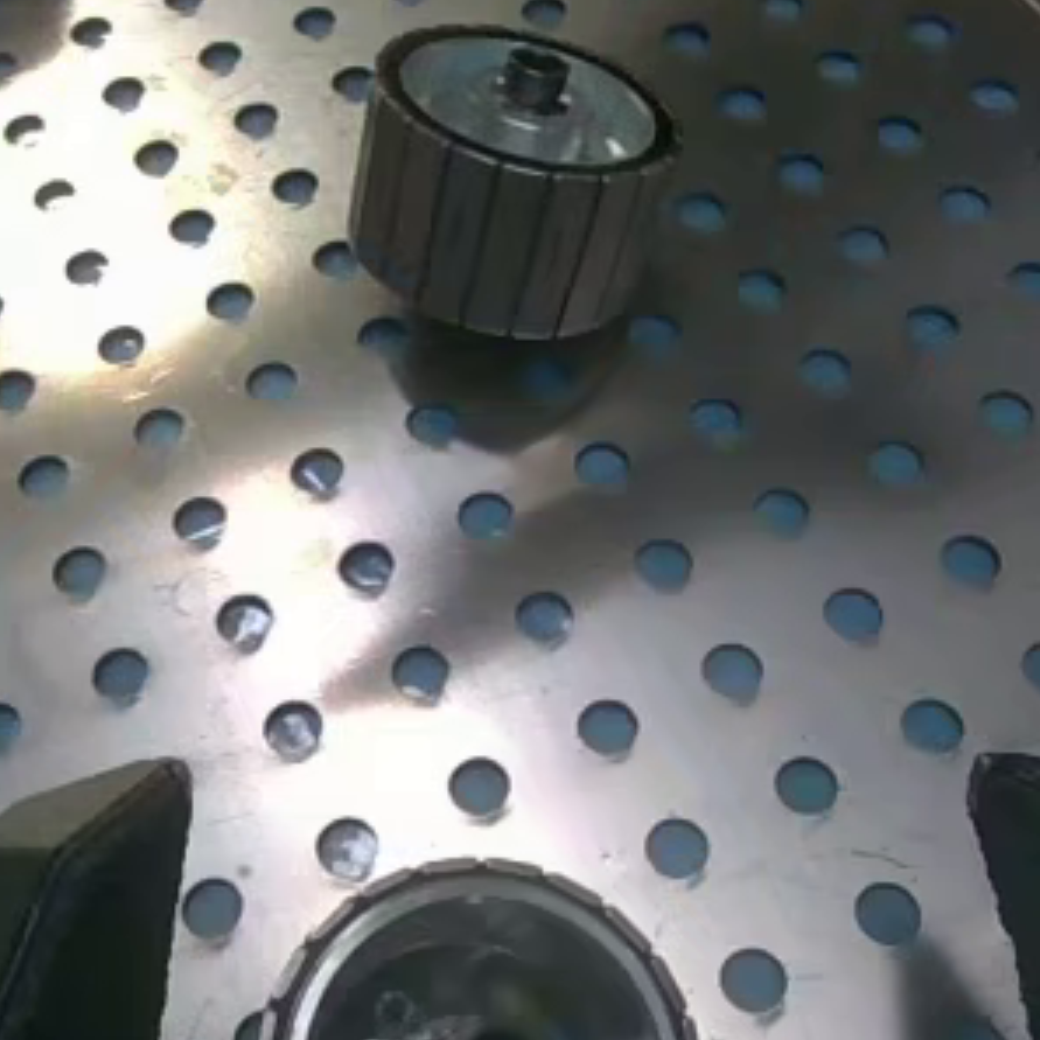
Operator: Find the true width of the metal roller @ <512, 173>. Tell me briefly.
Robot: Somewhere near 33 millimetres.
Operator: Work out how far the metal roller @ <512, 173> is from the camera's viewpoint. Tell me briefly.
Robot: Maybe 144 millimetres.
